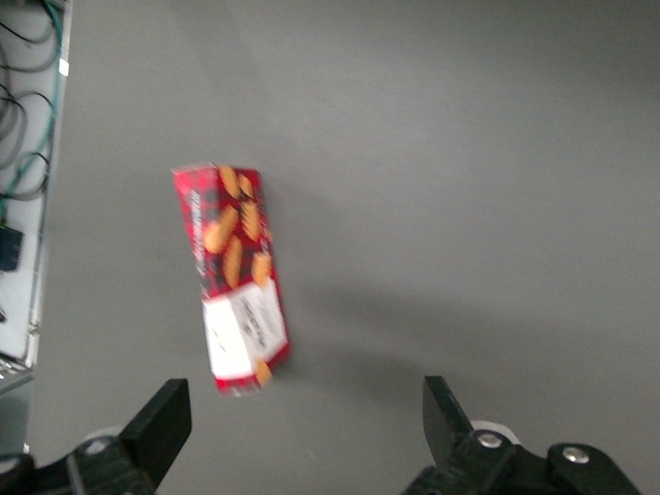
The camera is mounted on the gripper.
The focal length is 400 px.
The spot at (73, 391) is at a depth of 52.5 centimeters.
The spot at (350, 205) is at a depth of 43.3 centimeters.
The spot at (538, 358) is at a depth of 41.8 centimeters.
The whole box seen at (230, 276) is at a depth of 38.3 centimeters.
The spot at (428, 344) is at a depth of 43.6 centimeters.
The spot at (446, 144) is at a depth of 40.8 centimeters.
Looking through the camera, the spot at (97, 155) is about 47.7 centimeters away.
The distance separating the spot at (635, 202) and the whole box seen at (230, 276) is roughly 39.8 centimeters.
